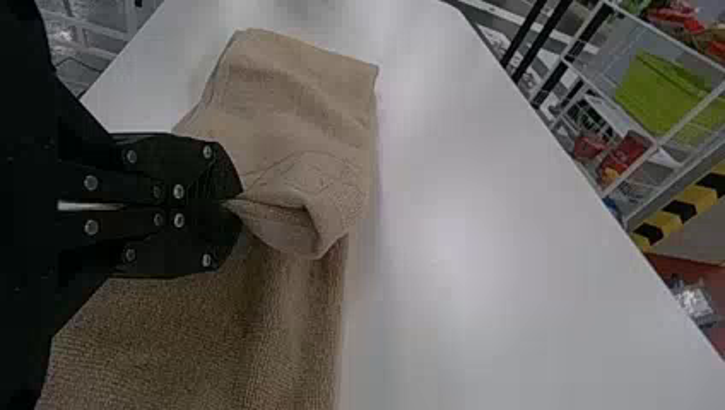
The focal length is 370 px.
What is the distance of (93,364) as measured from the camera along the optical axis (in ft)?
0.608

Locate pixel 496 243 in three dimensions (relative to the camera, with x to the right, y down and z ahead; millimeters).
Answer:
(127, 39, 365)

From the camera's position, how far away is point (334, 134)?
1.153ft

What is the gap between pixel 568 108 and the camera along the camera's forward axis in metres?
2.063

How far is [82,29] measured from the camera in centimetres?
138.0

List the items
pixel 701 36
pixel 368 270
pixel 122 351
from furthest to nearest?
pixel 701 36
pixel 368 270
pixel 122 351

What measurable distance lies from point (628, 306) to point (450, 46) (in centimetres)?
57.7

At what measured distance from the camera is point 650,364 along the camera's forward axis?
0.322 metres

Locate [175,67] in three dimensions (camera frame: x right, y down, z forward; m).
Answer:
(-0.199, -0.140, 0.380)

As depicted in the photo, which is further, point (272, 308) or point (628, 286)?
point (628, 286)

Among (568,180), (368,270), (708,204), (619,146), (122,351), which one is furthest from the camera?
(708,204)

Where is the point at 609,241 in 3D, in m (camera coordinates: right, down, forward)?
(0.287, 0.046, 0.438)

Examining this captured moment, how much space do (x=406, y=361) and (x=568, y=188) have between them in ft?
1.223

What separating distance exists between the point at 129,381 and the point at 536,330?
28.5 cm

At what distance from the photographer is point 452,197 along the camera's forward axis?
15.48 inches

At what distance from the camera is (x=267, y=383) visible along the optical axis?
202mm

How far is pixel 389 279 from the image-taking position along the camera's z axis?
0.289 metres

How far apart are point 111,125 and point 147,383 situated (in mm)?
213

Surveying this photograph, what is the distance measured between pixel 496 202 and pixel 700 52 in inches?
55.68

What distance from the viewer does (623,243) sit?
44.7 cm

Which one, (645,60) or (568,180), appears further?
(645,60)

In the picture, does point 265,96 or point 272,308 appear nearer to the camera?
point 272,308

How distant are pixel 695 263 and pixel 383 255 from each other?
9.125ft
